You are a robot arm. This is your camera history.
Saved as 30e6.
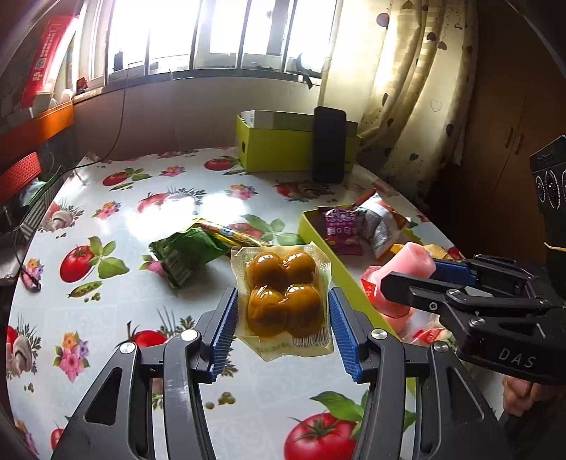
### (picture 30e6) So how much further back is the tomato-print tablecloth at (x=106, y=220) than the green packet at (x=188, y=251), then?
Around 5.1 cm deeper.

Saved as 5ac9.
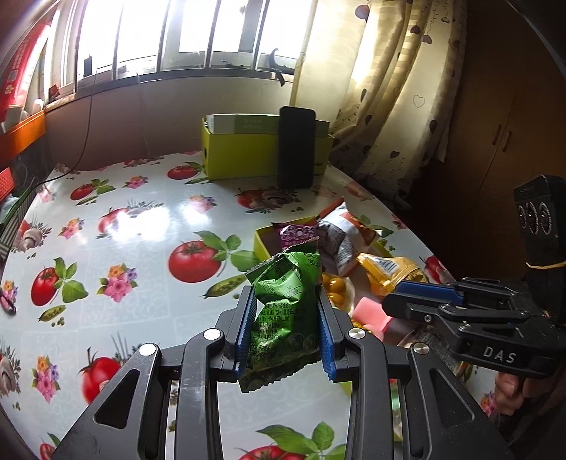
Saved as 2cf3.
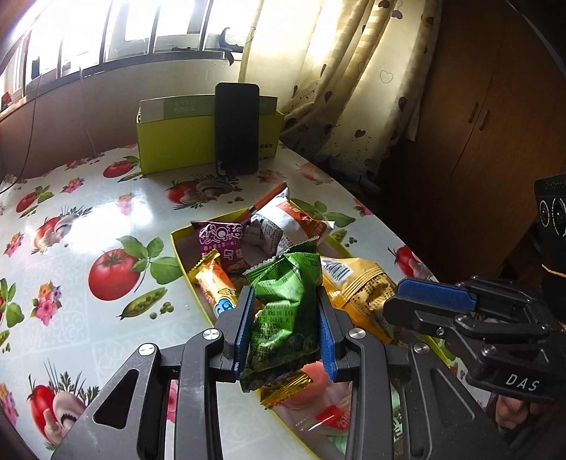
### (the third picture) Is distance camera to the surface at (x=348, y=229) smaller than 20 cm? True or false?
False.

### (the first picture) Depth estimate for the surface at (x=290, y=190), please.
Close to 39.8 cm.

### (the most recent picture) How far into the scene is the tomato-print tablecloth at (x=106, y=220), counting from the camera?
About 22.4 cm from the camera.

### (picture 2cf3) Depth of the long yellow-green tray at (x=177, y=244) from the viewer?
It's about 19.5 cm away.

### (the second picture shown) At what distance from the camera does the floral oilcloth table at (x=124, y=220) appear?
28.0 cm, roughly.

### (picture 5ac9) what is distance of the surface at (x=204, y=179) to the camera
Its depth is about 40.3 cm.

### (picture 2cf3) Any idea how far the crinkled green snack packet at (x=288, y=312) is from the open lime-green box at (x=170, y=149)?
I get 33.7 cm.

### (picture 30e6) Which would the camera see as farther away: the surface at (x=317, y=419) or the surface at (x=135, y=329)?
That would be the surface at (x=135, y=329).

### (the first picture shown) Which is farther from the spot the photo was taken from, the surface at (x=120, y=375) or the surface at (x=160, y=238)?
The surface at (x=160, y=238) is farther.

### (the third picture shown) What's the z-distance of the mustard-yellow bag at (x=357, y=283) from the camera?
I'd say 15.3 cm.

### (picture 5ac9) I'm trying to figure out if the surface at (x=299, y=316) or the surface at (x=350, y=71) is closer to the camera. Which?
The surface at (x=299, y=316), I think.

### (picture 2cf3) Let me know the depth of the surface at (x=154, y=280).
Estimated at 19.0 cm.

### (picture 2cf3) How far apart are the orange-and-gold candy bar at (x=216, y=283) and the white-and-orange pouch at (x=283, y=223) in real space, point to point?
My estimate is 8.1 cm.

